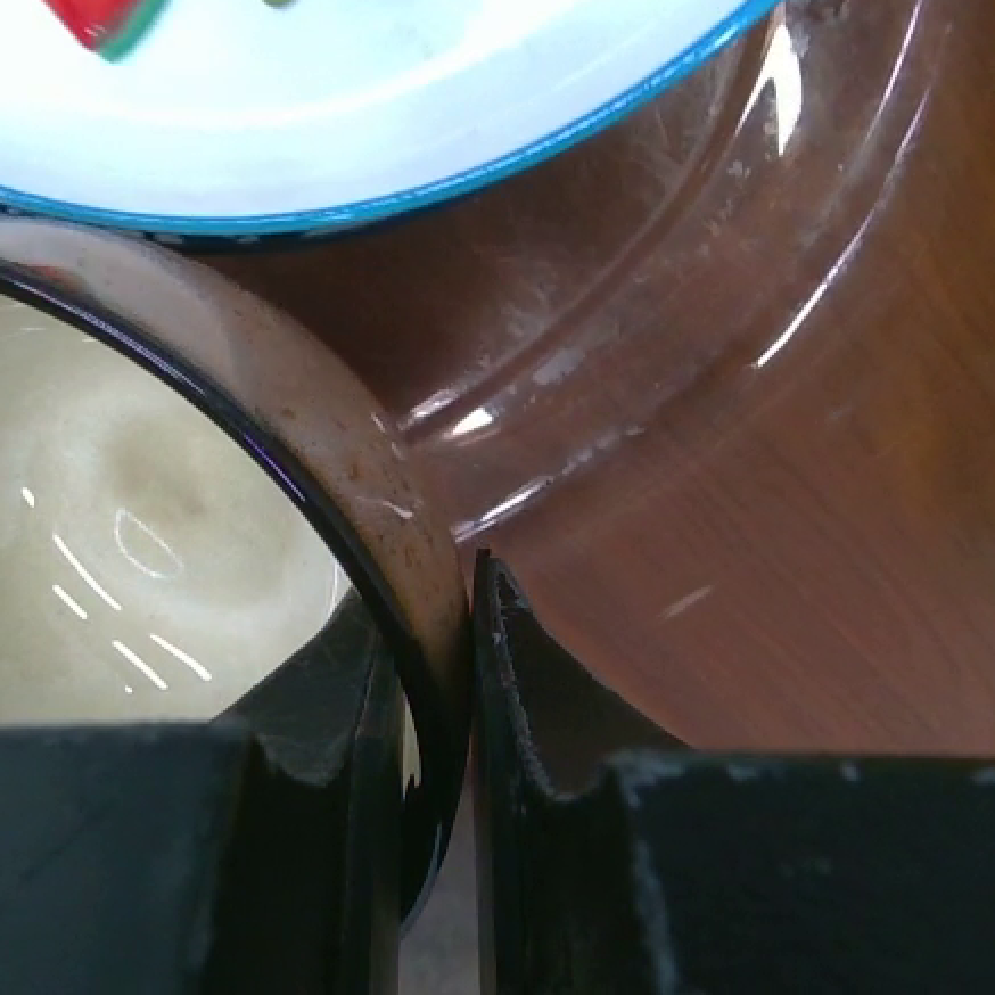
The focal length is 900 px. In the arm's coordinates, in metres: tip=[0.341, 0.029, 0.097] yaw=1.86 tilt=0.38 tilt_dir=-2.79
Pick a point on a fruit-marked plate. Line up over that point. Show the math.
Fruit-marked plate: pixel (303, 67)
Where the gripper would land: (437, 570)
Error right in the image ≈ -0.017 m
Error up in the image ≈ 0.077 m
Image right, in the arm's axes = (cos(yaw), sin(yaw)) = (cos(1.86), sin(1.86)) = (-0.285, 0.958)
Image up, in the arm's axes = (-sin(yaw), cos(yaw)) = (-0.958, -0.285)
Move = error right × image right + error up × image up = -0.017 × (-0.285, 0.958) + 0.077 × (-0.958, -0.285) = (-0.069, -0.038) m
New position = tip + move = (0.341, 0.029) + (-0.069, -0.038) = (0.272, -0.009) m
Distance to move = √((-0.069)² + (-0.038)²) = 0.079 m
Lined up to begin with (within 0.02 m)? 0.079 ≥ 0.02, so no
